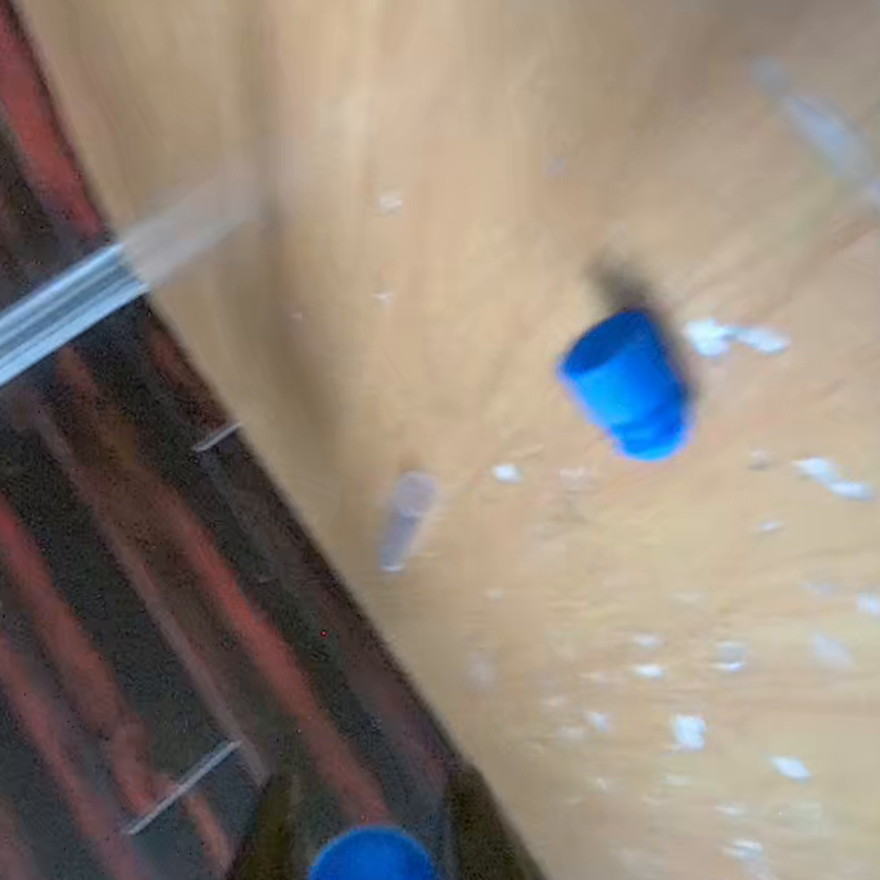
Next: overall length of the small blue stopper @ x=617, y=367. Give it in centimeters. Answer in JSON.
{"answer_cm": 2.2}
Before I do anything, I need to know how wide the small blue stopper @ x=617, y=367 is. Give it in centimeters. Answer in JSON.
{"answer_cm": 1.5}
